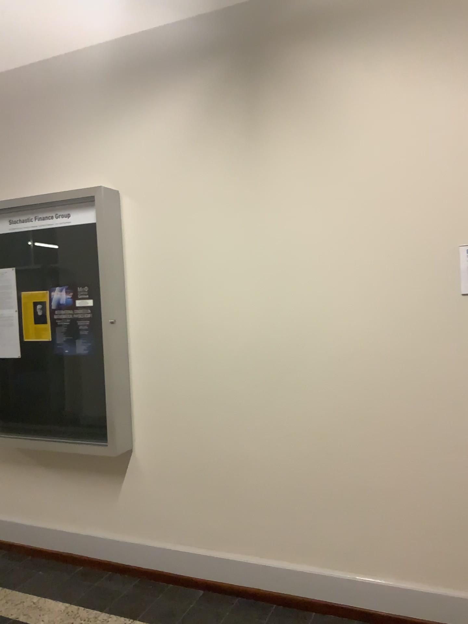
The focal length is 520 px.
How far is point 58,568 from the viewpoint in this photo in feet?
10.1

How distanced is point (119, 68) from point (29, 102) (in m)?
0.68

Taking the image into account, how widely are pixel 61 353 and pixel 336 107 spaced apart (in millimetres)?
2047

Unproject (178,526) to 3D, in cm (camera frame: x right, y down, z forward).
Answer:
(-31, 123, 289)

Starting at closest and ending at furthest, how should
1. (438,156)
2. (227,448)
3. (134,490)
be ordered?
(438,156) → (227,448) → (134,490)

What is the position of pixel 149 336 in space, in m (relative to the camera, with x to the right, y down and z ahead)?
(-0.48, 0.18, 2.93)

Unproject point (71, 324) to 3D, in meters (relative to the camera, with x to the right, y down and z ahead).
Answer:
(-0.95, 0.11, 3.06)

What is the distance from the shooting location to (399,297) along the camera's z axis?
2379 millimetres

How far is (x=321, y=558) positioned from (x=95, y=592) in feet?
4.08

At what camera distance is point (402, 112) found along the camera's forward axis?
7.69 feet

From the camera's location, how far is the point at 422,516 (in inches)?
93.3

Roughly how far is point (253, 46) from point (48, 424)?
242 centimetres

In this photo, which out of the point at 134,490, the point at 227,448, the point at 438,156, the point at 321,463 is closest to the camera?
the point at 438,156

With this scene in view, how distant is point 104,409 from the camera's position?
2963 mm

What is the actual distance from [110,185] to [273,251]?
107cm

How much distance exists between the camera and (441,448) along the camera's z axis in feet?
7.62

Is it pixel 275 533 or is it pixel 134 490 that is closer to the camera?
pixel 275 533

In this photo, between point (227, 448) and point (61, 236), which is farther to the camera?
point (61, 236)

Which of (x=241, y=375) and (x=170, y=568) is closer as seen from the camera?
(x=241, y=375)

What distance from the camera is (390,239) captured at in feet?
7.84

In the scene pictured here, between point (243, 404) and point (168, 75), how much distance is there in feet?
5.95

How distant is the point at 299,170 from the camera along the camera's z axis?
2549 mm

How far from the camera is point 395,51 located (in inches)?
92.5
